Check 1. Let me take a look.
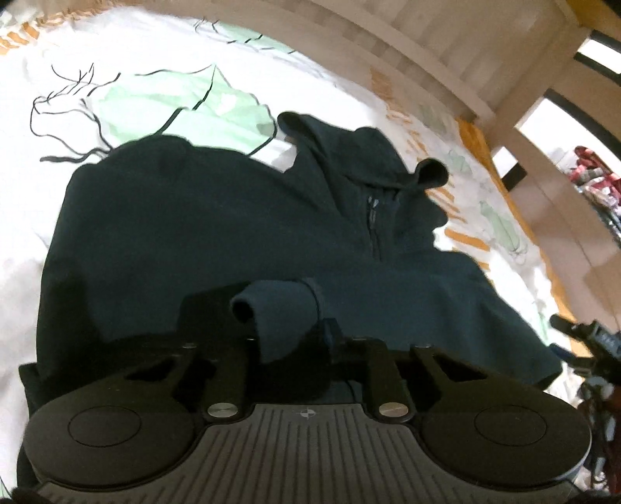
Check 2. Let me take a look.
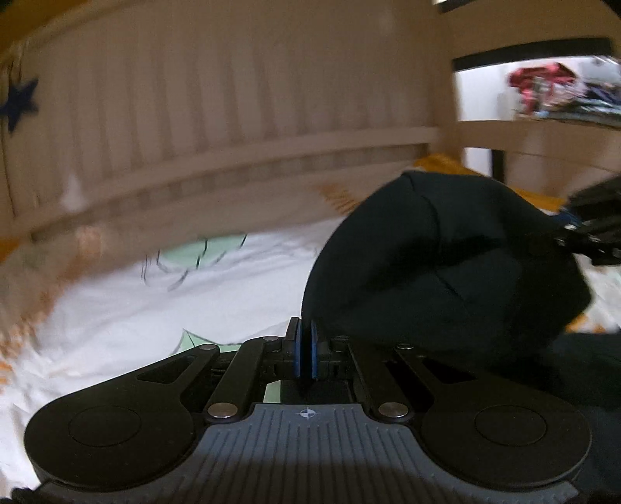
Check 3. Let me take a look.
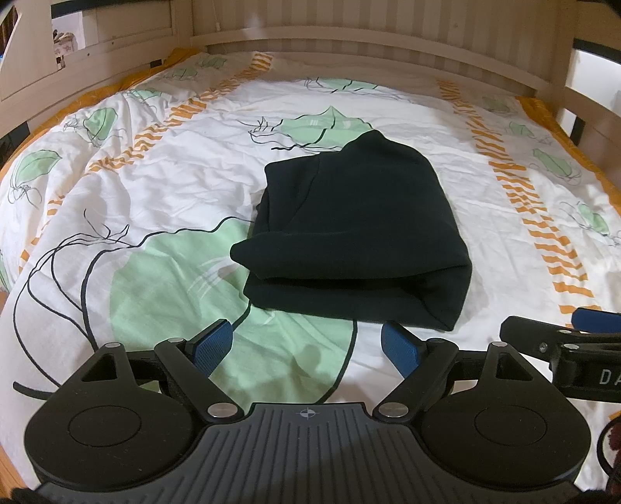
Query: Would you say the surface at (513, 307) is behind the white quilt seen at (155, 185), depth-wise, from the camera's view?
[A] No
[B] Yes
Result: [A]
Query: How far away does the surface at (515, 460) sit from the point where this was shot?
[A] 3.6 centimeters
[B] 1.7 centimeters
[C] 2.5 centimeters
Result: [A]
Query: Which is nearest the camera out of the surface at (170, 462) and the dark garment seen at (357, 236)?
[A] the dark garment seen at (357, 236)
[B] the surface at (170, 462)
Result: [B]
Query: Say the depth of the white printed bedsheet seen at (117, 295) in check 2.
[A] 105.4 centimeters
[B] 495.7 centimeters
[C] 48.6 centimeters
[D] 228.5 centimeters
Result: [C]
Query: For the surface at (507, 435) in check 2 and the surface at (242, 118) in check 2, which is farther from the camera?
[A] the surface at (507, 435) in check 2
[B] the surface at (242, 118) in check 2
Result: [B]
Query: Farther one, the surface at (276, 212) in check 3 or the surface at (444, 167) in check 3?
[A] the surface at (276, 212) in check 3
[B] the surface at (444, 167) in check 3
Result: [B]
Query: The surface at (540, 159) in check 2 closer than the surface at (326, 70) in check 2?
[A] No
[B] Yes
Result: [B]
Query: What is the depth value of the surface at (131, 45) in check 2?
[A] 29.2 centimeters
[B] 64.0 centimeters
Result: [B]
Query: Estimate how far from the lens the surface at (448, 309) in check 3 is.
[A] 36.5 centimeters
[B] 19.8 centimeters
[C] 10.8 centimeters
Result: [B]
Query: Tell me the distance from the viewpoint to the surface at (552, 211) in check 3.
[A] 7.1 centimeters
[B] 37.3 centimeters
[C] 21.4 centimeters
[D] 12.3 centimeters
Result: [B]
